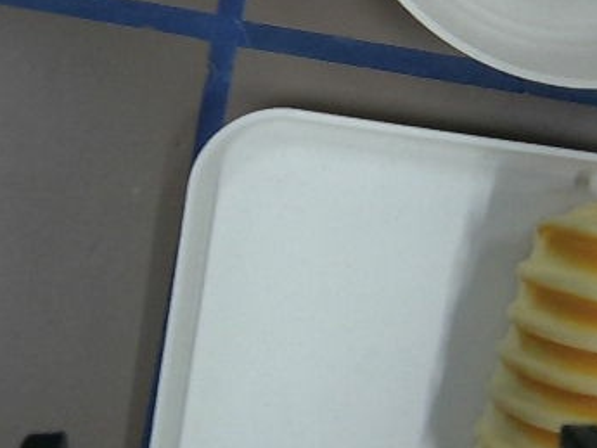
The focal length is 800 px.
Depth reading at the point at (281, 151)? Answer in a sentence.
=> Looking through the camera, the point at (281, 151) is about 308 millimetres away.
Depth reading at the point at (371, 187)? Answer in a sentence.
=> Looking through the camera, the point at (371, 187) is about 314 millimetres away.
Depth reading at the point at (594, 267)? Answer in a sentence.
=> Looking through the camera, the point at (594, 267) is about 287 millimetres away.
Depth reading at the point at (265, 265)? Answer in a sentence.
=> Looking through the camera, the point at (265, 265) is about 319 millimetres away.
Depth reading at the point at (430, 42)? Answer in a sentence.
=> Looking through the camera, the point at (430, 42) is about 304 millimetres away.
Depth reading at the point at (232, 243)? Answer in a sentence.
=> Looking through the camera, the point at (232, 243) is about 316 millimetres away.
